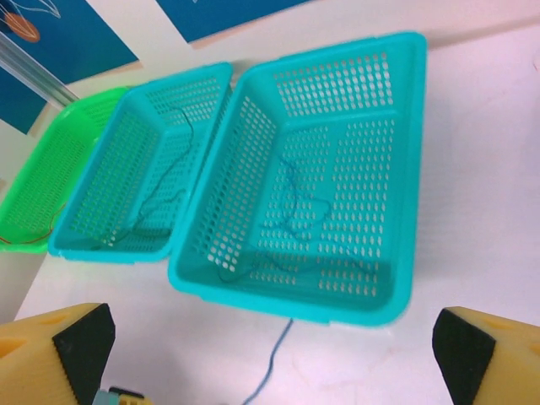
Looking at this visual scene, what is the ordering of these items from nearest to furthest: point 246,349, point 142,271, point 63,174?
point 246,349 < point 142,271 < point 63,174

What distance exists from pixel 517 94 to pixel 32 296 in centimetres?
86.7

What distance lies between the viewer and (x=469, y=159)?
0.40m

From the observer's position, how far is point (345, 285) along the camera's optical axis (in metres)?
0.39

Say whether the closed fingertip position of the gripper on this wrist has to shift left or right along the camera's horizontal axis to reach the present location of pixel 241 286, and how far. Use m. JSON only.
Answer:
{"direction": "left", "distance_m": 0.036}

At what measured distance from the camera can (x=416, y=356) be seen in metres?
0.33

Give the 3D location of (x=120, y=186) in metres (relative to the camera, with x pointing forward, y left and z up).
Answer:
(0.609, 0.273, 0.029)

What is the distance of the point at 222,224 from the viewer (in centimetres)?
44.0

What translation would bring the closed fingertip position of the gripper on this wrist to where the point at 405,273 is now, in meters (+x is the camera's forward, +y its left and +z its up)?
(0.173, -0.109, -0.024)

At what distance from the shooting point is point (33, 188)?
0.71m

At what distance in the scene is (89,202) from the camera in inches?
22.01

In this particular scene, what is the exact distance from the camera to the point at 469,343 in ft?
0.26

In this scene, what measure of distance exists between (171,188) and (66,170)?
34.3cm

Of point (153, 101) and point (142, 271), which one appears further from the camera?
point (153, 101)

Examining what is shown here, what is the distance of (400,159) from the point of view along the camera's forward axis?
0.43 meters

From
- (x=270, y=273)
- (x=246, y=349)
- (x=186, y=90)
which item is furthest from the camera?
(x=186, y=90)

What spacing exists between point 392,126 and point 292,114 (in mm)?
160

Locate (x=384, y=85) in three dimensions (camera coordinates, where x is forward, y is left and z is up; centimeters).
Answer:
(45.1, -15.8, 16.0)

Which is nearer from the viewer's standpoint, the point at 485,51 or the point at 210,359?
the point at 210,359

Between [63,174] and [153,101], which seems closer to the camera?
[153,101]

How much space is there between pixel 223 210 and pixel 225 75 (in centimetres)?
23.5

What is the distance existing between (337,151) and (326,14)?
0.21 metres

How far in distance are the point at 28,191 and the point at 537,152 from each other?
880mm

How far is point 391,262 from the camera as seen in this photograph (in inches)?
14.68

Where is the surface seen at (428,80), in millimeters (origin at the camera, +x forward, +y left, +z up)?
(478, -232, 177)

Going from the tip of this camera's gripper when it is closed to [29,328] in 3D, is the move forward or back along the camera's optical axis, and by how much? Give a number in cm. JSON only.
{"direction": "back", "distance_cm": 2.0}

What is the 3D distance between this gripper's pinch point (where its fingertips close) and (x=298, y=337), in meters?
0.32
